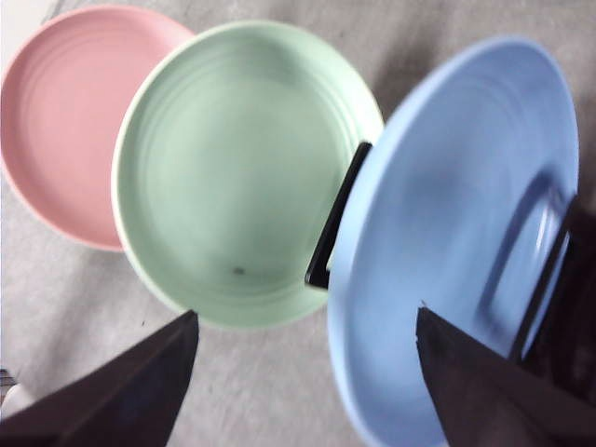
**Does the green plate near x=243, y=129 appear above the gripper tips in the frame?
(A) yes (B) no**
(A)

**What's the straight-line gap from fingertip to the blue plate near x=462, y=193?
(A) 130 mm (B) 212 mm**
(A)

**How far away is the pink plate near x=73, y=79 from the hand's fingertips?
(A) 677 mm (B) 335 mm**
(B)

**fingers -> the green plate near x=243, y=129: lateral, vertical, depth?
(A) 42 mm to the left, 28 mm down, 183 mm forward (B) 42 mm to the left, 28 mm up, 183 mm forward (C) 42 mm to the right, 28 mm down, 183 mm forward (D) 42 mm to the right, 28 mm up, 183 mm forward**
(B)

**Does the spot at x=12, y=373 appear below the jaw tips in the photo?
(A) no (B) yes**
(B)

